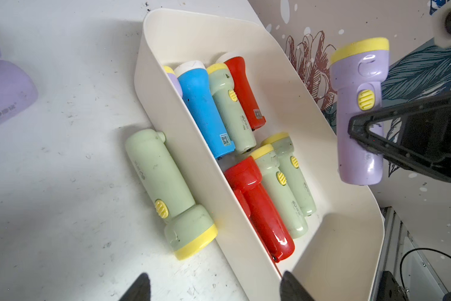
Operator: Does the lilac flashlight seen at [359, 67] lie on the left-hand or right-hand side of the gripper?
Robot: right
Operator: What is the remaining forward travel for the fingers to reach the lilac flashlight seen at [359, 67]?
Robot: roughly 5.1 inches
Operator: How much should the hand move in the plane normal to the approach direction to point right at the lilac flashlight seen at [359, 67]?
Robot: right: 4.9 inches, up: 3.1 inches
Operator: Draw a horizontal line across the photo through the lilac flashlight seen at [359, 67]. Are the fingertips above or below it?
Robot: below
